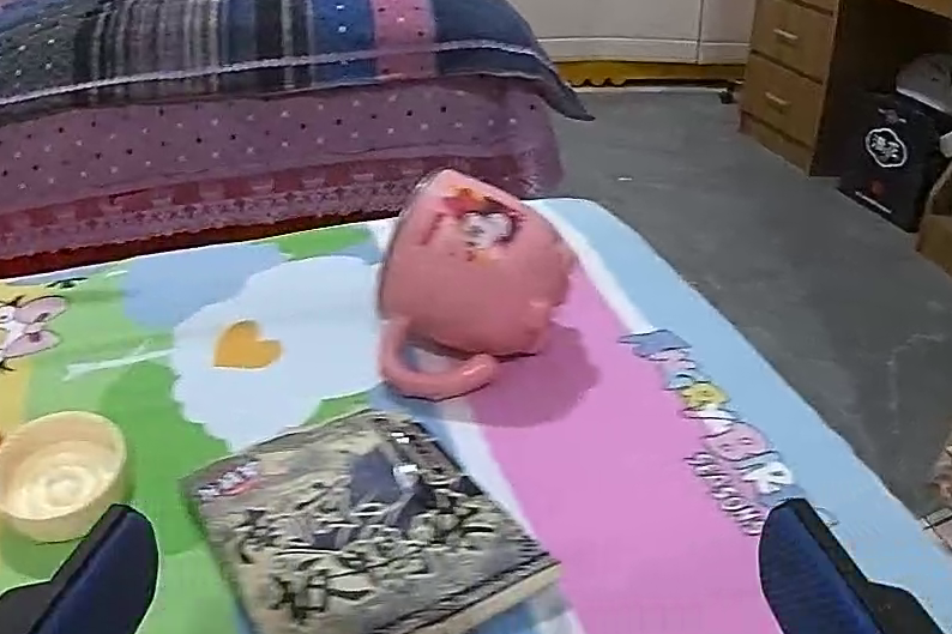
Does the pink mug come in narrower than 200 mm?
yes
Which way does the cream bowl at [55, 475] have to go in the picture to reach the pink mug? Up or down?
up
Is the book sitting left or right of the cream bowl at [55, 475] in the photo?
right
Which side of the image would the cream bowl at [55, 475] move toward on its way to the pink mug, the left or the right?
right
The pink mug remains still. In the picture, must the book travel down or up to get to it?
up
